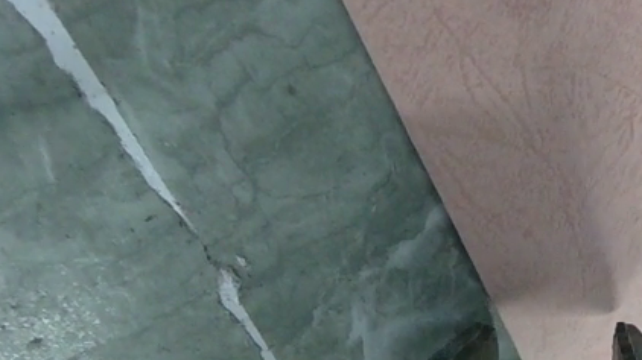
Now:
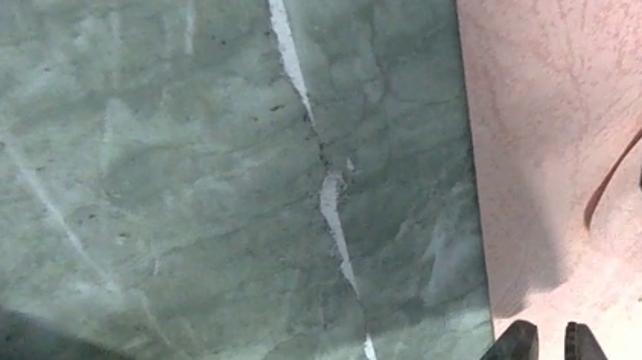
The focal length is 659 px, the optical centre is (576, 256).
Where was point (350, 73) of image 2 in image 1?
[214, 179]
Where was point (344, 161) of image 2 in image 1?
[234, 259]
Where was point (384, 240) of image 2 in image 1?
[300, 328]
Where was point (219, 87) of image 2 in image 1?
[90, 206]
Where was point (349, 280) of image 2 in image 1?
out of view
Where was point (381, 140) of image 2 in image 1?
[266, 235]
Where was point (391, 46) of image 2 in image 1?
[248, 150]
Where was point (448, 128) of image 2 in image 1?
[335, 217]
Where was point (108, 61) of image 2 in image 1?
out of view
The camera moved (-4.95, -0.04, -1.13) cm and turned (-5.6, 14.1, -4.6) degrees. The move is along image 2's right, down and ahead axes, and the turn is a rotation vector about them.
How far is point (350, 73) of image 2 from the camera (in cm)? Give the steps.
Same point in image 1: (214, 179)
Lens distortion: small
Without the rotation = (214, 179) rotated by (5.6, -14.1, 4.6) degrees = (-35, 48)
Shift in x = -35 - 350 = -385 px
Pixels from centre = -35 - 576 = -611 px
Depth = (focal length * move right - pixels from centre * move ahead) / shift = (659 * (-4.95) - (-611) * (-1.13)) / (-385) = (-3262.05 - 690.43) / (-385) = -3952.48 / (-385) = 10.3 cm
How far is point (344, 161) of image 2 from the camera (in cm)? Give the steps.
Same point in image 1: (234, 259)
Lens distortion: small
Without the rotation = (234, 259) rotated by (5.6, -14.1, 4.6) degrees = (-7, 148)
Shift in x = -7 - 344 = -351 px
Pixels from centre = -7 - 576 = -583 px
Depth = (focal length * move right - pixels from centre * move ahead) / shift = (659 * (-4.95) - (-583) * (-1.13)) / (-351) = (-3262.05 - 658.79) / (-351) = -3920.84 / (-351) = 11.2 cm
